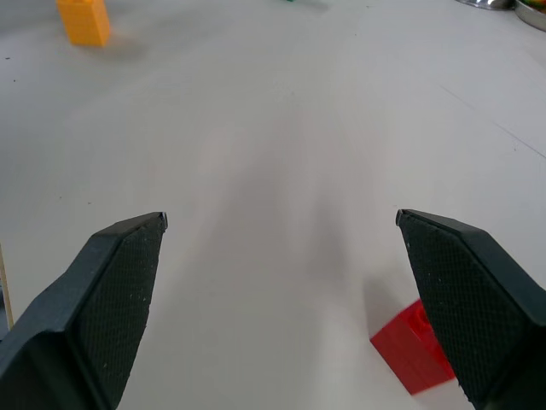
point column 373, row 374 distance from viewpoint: 16 centimetres
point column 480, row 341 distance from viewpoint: 7 centimetres
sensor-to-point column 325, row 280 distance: 19 centimetres
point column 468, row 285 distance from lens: 7 centimetres
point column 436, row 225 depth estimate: 8 centimetres
